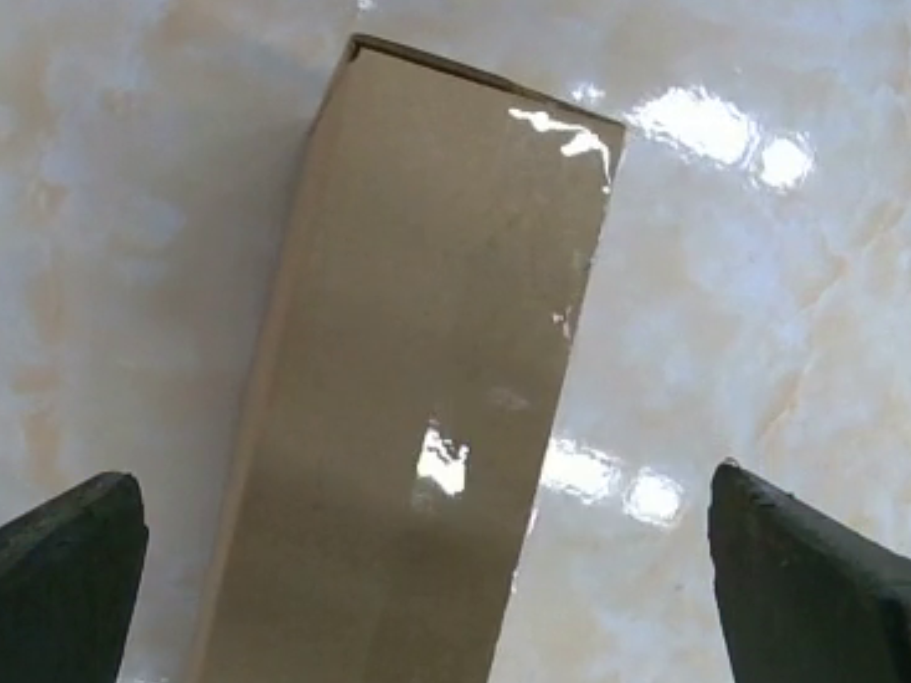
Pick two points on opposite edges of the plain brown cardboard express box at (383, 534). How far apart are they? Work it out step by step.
Actual span ≈ 5.2 cm
Edges: (229, 496), (515, 567)
Apparent span = √((515 − 229)² + (567 − 496)²) = 295 px
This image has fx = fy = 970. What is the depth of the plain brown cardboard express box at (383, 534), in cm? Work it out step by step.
Depth = focal length × actual span / apparent span = 970 × 5.2 / 295 = 17.1 cm
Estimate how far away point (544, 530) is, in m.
0.27
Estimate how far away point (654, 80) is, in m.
0.26
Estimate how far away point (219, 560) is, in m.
0.17
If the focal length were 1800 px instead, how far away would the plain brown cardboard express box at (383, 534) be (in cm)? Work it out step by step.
Depth = focal length × actual span / apparent span = 1800 × 5.2 / 295 = 31.7 cm
